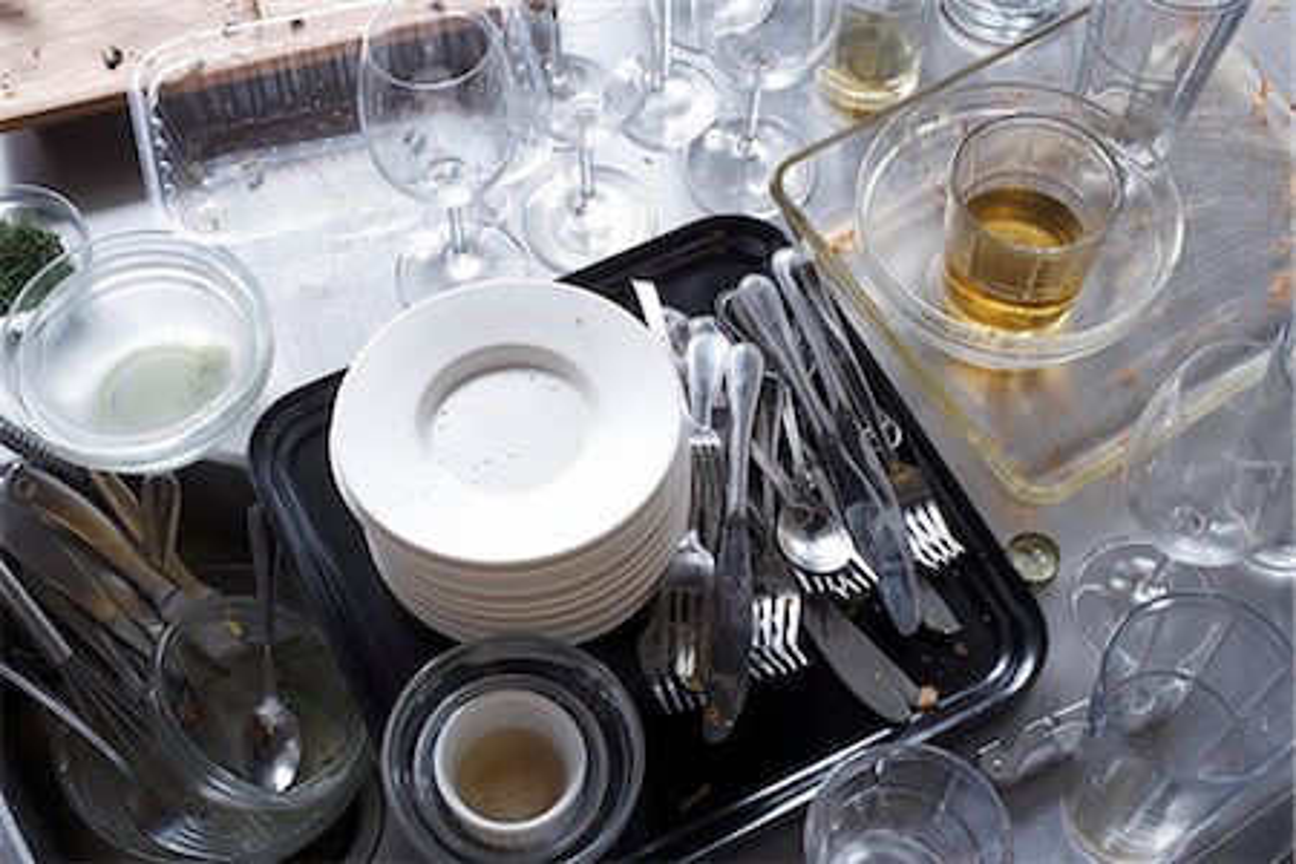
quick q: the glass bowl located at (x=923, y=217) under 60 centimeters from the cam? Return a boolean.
False
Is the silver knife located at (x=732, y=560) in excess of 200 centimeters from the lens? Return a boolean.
False
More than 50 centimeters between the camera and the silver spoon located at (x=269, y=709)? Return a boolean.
True
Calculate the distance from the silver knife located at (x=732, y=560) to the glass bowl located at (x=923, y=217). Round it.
23 centimeters.
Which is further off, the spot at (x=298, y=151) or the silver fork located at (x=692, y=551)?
The spot at (x=298, y=151).
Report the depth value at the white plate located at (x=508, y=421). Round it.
113 centimeters.
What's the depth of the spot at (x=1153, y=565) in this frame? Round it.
119 centimeters.
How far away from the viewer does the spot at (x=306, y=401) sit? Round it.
121 centimeters.
